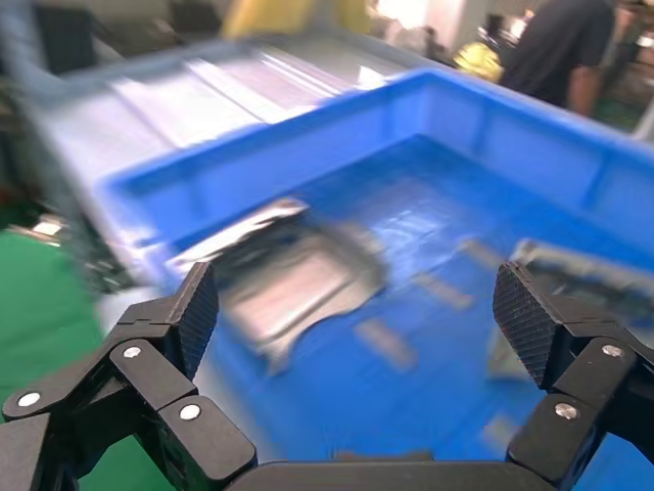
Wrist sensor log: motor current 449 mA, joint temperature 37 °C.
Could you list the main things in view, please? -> Gripper fingers, blue bin, greyish parts, green surface, person.
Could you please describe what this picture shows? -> A black two-fingered gripper is held over a blue plastic bin containing some greyish parts, with a blurry indoor workspace and a person in dark clothing behind it.
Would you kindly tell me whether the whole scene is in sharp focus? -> No, the gripper is fairly sharp, but the bin and the background are blurry.
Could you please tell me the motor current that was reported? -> The reported motor current is 449 mA.
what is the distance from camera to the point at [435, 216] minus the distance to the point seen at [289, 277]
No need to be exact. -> approximately 6 cm
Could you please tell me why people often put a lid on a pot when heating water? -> A lid keeps the heat in, so the water boils sooner.
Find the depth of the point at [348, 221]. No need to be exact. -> approximately 37 cm
